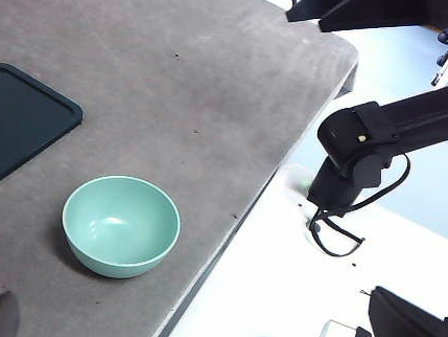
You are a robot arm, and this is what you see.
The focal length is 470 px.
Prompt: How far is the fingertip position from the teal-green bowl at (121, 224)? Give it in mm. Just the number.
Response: 441

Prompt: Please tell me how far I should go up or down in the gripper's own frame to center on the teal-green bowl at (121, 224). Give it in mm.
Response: 164 down

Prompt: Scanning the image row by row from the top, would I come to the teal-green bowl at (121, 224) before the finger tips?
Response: yes

